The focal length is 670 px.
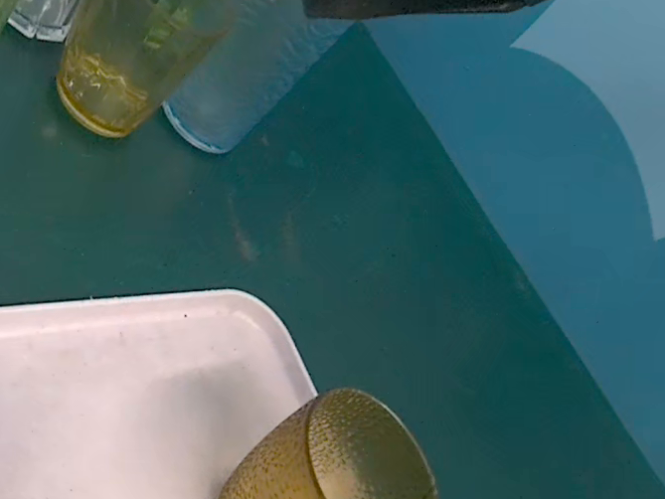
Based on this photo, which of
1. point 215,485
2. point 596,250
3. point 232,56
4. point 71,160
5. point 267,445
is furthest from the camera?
point 596,250

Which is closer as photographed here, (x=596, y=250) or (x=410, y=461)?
(x=410, y=461)

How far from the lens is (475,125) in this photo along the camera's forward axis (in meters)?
0.796

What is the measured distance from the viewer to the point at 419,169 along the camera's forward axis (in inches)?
27.16

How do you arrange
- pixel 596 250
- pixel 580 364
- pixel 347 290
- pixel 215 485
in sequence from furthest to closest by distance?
pixel 596 250 → pixel 580 364 → pixel 347 290 → pixel 215 485

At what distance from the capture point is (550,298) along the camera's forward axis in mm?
761

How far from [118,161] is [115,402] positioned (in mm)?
160

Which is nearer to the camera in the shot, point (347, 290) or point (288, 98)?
point (347, 290)

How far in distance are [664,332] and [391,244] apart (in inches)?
10.82

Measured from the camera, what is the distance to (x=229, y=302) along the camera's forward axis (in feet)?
1.329

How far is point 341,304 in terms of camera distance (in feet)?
1.622

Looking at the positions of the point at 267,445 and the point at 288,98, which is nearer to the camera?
the point at 267,445

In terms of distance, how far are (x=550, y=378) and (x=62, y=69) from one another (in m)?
0.457

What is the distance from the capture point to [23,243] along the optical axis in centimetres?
32.5

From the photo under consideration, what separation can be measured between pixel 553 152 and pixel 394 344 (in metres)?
0.322

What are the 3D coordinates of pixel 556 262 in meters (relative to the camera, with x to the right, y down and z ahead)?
(0.194, 0.019, 0.760)

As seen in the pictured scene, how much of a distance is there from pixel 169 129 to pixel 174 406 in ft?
0.666

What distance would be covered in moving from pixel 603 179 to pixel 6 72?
0.550 meters

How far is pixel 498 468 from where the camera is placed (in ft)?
1.703

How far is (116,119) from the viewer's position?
0.411m

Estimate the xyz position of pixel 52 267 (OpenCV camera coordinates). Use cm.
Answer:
(-14.2, 0.7, 32.9)

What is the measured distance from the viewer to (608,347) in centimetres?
73.8

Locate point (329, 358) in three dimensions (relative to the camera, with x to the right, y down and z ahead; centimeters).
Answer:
(-0.4, 6.6, 45.3)
